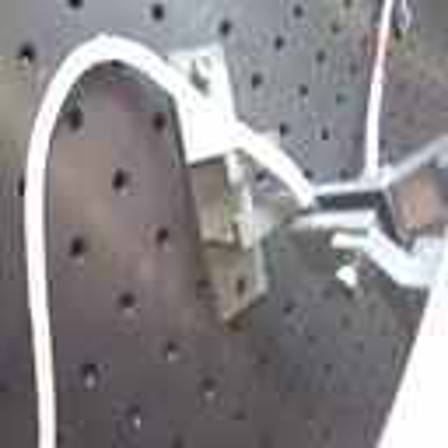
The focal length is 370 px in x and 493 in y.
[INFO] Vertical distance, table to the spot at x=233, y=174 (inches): 1
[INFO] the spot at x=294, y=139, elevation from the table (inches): 0
